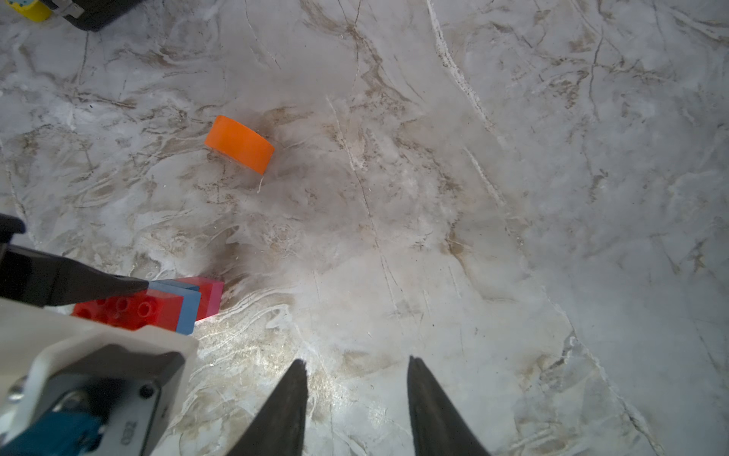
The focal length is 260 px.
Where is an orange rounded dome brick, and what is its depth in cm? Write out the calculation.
Pixel: (231, 138)
Edge pixels: (233, 158), (248, 128)
Span in the image = √((248 - 233)² + (158 - 128)²) = 34 px
Physical span ≈ 3.2 cm
Distance = focal length · physical span / span in the image = 260 · 3.2 / 34 = 24.5 cm
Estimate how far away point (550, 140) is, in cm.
26.4
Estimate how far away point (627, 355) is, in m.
0.238
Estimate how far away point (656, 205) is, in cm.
25.0
